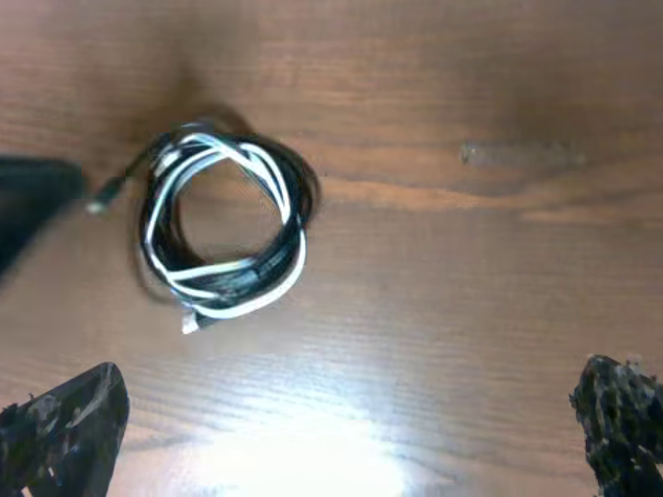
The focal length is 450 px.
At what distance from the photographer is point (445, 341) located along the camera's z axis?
0.30 m

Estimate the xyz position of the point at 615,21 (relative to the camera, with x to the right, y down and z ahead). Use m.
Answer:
(0.194, -0.156, 0.298)

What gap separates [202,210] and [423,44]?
0.680 ft

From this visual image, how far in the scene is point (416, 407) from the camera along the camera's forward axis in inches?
11.92

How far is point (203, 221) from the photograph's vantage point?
348 millimetres

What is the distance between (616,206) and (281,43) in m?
0.27

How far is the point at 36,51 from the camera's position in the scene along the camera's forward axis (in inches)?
15.63

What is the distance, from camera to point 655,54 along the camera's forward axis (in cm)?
29.1

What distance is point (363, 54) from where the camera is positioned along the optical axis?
334 mm

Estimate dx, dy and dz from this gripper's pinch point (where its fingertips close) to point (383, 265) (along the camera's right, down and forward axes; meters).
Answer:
(0.035, -0.022, 0.221)

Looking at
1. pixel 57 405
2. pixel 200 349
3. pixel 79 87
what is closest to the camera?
pixel 57 405

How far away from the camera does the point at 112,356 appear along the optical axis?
0.35 m

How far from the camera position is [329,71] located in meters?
0.34

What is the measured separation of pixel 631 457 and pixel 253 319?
0.28 metres

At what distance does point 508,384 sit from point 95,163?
14.15 inches

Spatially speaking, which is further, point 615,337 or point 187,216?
point 187,216

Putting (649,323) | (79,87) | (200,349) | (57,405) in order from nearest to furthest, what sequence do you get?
(57,405) < (649,323) < (200,349) < (79,87)

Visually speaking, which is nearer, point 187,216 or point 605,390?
point 605,390

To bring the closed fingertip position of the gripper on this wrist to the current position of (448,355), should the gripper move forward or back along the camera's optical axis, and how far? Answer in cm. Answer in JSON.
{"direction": "forward", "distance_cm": 20.7}

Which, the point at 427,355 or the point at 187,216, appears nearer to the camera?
the point at 427,355

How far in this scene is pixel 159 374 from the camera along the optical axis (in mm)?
344

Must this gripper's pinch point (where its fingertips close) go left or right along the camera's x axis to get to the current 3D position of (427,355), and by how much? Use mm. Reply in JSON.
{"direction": "right", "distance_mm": 63}

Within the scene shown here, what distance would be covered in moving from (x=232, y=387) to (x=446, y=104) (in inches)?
10.13

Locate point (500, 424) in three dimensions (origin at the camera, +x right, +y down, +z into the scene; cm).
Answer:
(11.1, 11.6, 29.1)

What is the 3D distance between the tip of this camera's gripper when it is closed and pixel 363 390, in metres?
0.23

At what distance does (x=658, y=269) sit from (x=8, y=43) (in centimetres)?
55.0

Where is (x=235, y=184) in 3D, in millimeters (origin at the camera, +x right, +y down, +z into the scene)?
(-73, -49, 346)
